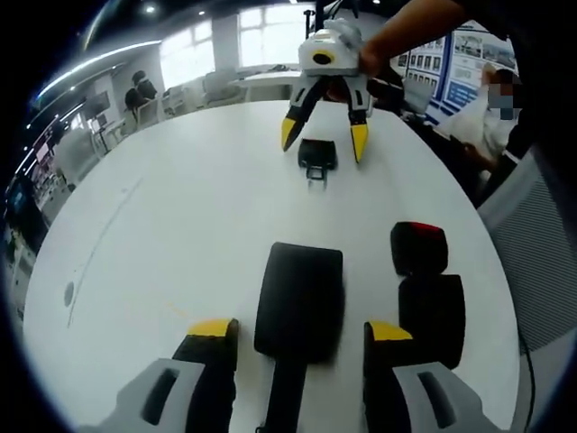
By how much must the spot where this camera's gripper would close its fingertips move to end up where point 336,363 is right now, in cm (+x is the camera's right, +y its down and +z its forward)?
(2.3, 2.8, -1.1)

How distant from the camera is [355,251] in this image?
161 mm

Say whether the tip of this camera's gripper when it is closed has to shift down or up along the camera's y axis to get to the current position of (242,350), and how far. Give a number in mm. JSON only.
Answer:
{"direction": "down", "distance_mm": 22}

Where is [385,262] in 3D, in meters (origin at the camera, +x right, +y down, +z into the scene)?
(0.076, 0.026, 0.153)

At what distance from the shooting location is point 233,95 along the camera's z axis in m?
2.349

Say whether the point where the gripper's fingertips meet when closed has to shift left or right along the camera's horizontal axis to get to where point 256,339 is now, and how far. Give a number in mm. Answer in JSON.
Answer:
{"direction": "left", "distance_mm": 27}

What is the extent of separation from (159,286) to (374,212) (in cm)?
22.6

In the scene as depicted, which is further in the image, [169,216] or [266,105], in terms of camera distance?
[266,105]

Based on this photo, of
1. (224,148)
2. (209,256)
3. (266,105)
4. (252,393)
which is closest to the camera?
(252,393)

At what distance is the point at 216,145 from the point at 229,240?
0.753 ft

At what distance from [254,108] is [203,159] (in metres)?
0.303

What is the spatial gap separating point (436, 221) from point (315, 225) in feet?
0.488

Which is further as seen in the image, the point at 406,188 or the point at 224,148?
the point at 224,148

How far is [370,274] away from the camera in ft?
0.480

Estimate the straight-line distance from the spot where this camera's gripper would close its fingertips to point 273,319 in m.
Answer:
0.025

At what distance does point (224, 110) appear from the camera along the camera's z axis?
1.589 feet

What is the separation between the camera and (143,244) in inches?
6.54

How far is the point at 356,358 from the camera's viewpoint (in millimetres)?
106

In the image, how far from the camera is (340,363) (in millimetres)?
105

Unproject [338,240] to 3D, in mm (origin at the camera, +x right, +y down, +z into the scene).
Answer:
(37, 6, 168)

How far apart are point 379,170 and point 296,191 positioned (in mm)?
128

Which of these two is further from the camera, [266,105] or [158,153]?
[266,105]

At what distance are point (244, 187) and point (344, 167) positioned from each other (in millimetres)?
134

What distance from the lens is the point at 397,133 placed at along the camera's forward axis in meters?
0.348

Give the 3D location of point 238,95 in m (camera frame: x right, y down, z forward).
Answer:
(-0.931, -2.186, 2.340)

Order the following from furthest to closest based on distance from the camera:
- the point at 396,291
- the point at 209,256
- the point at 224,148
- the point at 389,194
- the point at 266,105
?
the point at 266,105
the point at 224,148
the point at 389,194
the point at 209,256
the point at 396,291

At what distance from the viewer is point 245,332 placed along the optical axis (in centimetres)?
11.9
